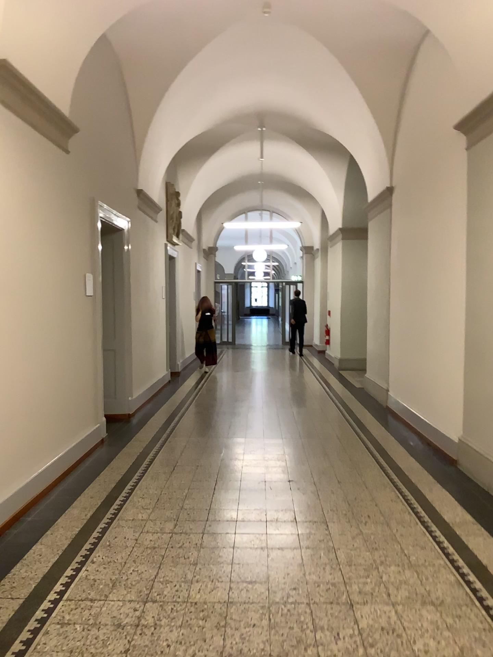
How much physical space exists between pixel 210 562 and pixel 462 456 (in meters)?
2.68

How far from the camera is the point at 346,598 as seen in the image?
2.72 m

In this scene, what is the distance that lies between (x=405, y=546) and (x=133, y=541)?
64.5 inches

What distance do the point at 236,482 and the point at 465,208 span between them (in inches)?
117

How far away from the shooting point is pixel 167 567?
9.92 feet

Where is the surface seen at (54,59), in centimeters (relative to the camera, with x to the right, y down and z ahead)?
(-156, -216, 443)

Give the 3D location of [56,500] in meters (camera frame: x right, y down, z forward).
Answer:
(-1.38, 1.26, 3.96)

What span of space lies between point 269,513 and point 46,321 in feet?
7.34

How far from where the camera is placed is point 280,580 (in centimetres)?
289

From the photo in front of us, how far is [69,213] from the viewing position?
16.0 feet

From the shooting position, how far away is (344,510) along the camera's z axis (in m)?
3.84

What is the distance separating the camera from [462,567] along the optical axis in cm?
303

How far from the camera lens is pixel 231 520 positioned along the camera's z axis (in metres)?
3.66

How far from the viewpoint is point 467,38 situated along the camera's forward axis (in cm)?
457

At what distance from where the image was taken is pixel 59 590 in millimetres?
2779

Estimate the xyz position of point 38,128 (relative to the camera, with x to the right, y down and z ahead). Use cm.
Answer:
(-156, -148, 409)
